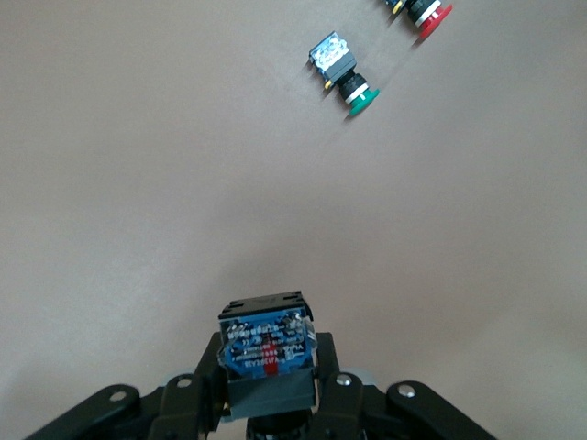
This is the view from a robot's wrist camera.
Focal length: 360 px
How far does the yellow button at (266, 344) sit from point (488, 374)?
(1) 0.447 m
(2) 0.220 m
1
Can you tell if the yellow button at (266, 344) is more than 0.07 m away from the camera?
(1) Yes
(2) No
1
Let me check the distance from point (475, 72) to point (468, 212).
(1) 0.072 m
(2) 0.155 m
2
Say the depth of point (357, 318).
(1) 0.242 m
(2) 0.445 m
2
